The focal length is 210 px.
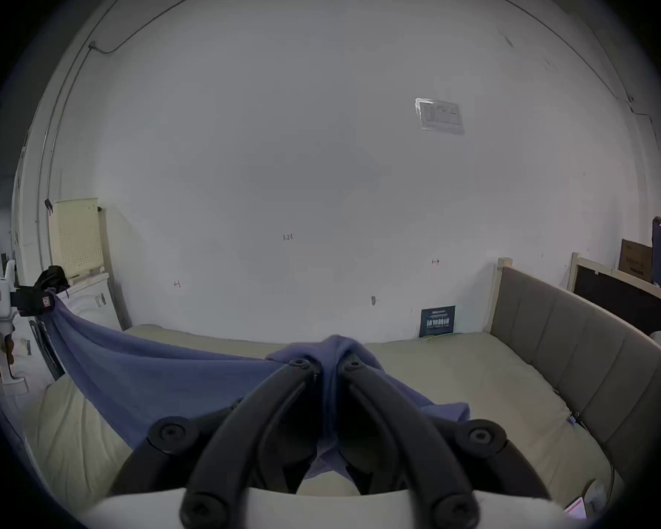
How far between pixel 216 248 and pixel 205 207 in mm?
190

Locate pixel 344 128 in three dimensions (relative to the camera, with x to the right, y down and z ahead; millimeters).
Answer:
(55, -535, 712)

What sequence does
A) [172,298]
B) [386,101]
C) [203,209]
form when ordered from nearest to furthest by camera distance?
[386,101], [203,209], [172,298]

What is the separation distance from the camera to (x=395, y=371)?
0.651 metres

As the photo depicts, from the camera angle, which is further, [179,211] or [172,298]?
[172,298]

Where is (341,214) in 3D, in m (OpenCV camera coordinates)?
(0.041, -0.194, 0.792)

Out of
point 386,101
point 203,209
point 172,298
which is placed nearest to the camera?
point 386,101

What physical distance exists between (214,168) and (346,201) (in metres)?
0.590

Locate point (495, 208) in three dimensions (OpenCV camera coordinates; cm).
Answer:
(75.5, -25.2, 74.5)

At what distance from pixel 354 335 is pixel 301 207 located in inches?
23.35

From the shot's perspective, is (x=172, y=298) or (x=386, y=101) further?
(x=172, y=298)

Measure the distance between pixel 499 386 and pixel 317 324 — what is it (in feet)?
2.480

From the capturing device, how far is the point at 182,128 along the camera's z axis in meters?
0.710

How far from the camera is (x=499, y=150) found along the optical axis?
0.676 meters

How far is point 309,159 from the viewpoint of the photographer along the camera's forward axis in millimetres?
747

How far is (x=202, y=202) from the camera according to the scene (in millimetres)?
798

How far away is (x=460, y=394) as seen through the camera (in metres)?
0.479

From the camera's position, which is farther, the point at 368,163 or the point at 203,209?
the point at 203,209

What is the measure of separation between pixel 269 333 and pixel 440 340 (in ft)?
2.521

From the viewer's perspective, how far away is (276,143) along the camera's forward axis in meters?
0.733

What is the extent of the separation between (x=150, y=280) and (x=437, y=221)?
149.7cm

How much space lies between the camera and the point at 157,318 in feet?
3.142

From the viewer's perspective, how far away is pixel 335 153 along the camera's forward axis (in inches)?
29.06
